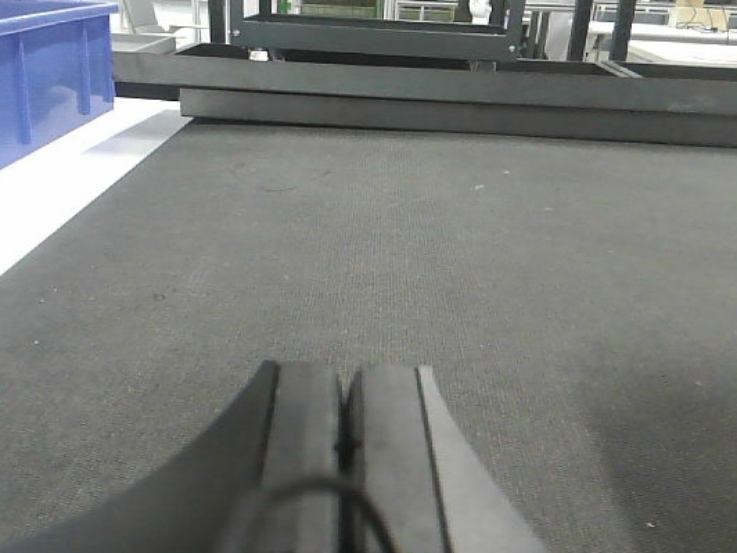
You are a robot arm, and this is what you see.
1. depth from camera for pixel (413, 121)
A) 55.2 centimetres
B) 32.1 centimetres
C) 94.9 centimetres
C
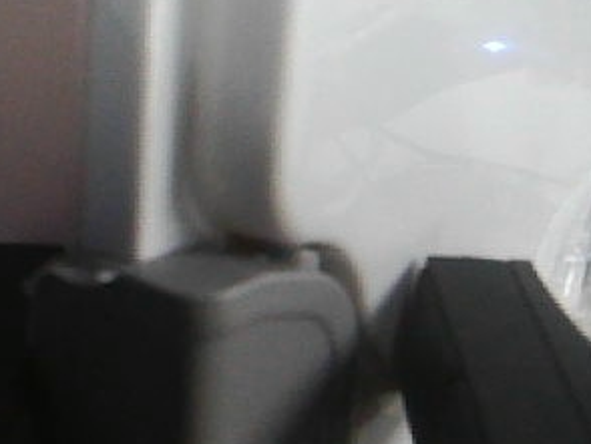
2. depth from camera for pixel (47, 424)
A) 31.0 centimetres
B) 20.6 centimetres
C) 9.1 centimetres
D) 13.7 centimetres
C
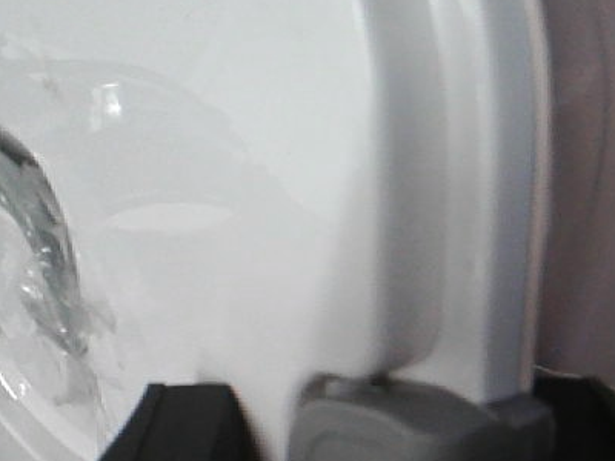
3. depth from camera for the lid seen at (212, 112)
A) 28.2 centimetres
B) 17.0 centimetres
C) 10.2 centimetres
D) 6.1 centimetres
C
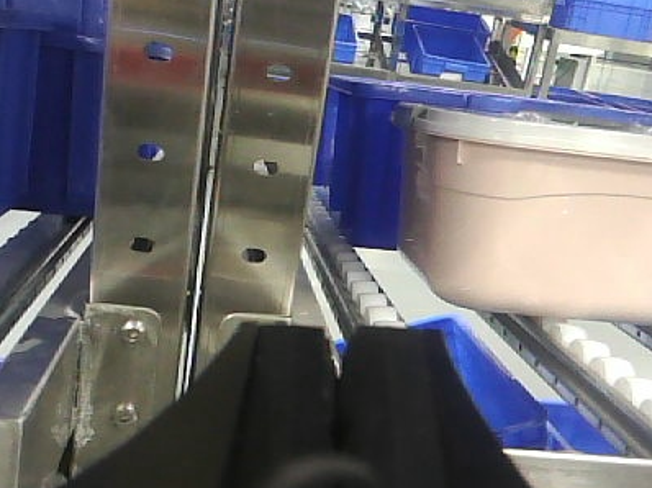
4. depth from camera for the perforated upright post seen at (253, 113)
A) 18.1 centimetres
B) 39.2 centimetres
B
